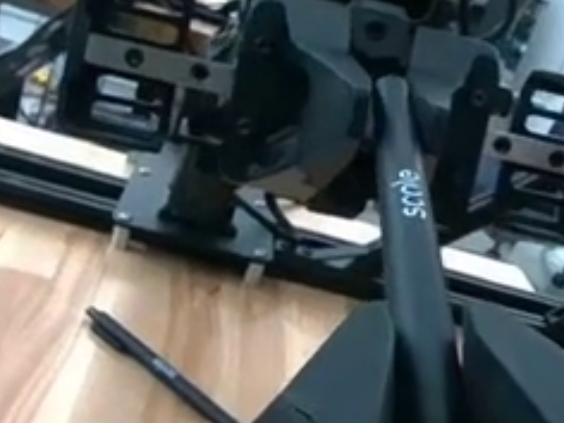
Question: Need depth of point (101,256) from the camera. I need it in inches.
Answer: Around 23.9 in.

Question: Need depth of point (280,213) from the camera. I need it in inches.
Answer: Around 26.8 in.

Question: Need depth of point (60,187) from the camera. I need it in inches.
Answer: Around 25.8 in.

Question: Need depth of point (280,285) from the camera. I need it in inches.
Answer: Around 25.3 in.

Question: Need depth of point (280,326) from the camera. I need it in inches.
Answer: Around 23.0 in.

